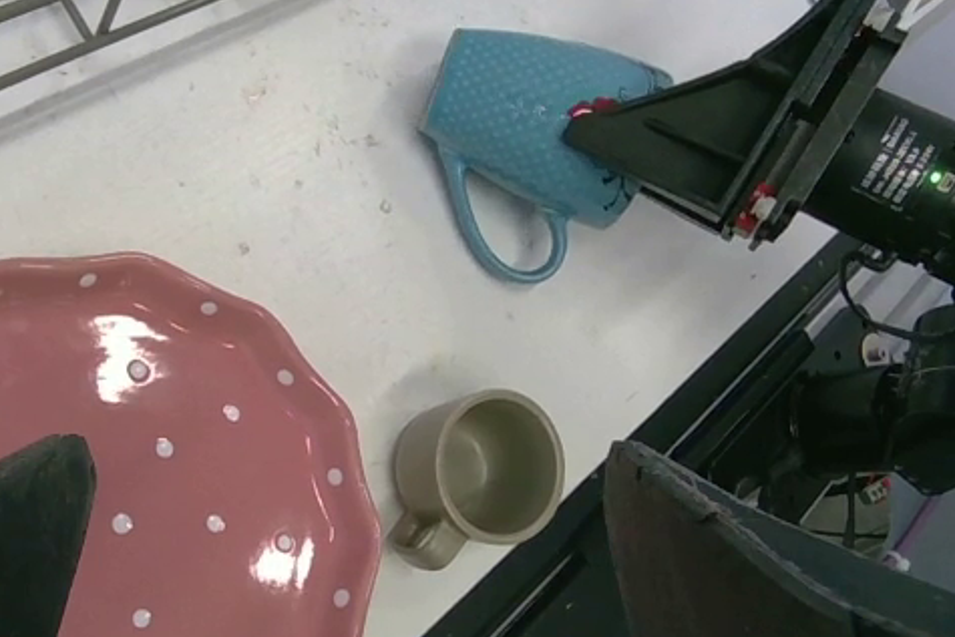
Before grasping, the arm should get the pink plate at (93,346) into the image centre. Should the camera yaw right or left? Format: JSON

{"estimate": "left"}

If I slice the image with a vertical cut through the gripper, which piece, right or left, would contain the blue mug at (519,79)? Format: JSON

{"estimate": "right"}

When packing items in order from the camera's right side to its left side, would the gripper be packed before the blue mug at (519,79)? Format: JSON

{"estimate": "no"}

